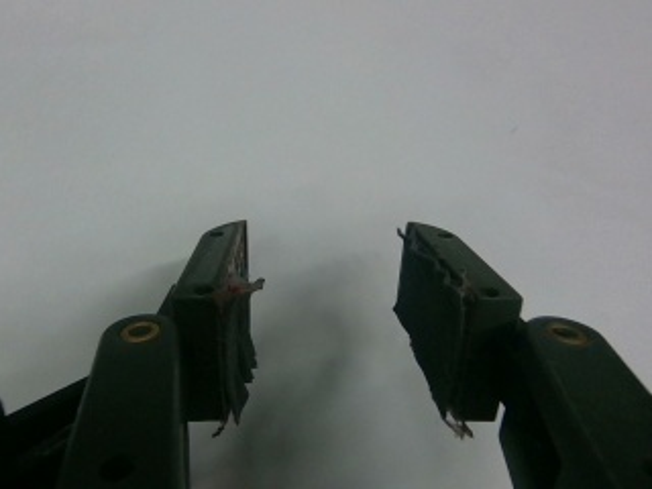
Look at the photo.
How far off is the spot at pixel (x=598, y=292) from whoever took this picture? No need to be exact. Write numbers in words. One hundred forty-seven millimetres.
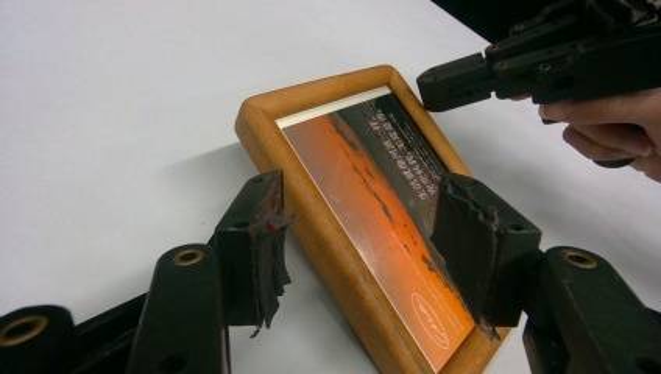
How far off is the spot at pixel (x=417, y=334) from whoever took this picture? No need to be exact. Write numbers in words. One hundred fifty-six millimetres.
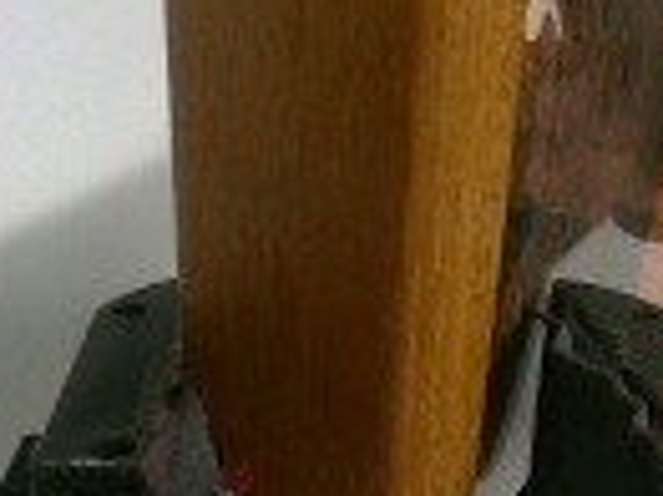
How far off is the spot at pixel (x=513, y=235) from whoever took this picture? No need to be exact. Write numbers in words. Eighty-nine millimetres.
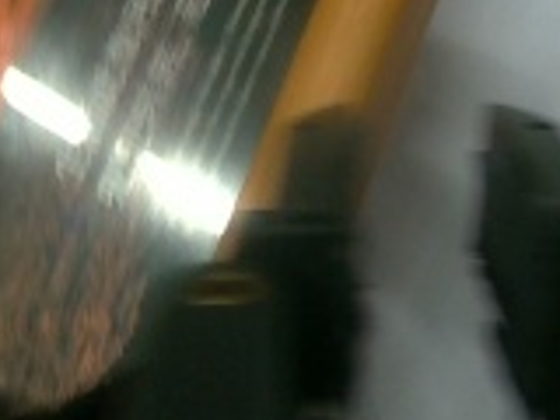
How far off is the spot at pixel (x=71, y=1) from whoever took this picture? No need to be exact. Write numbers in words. One hundred twenty-six millimetres.
